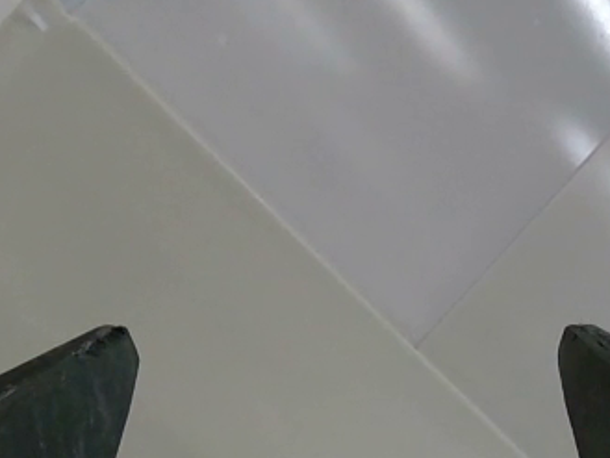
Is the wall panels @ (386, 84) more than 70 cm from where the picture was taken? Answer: yes
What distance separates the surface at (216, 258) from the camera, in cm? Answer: 89.5 cm
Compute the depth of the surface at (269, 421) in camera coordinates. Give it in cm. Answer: 93.2 cm
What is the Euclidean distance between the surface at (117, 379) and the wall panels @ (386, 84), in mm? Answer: 848 mm
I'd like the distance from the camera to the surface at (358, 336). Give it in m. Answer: 0.950 m
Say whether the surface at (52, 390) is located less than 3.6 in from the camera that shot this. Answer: no
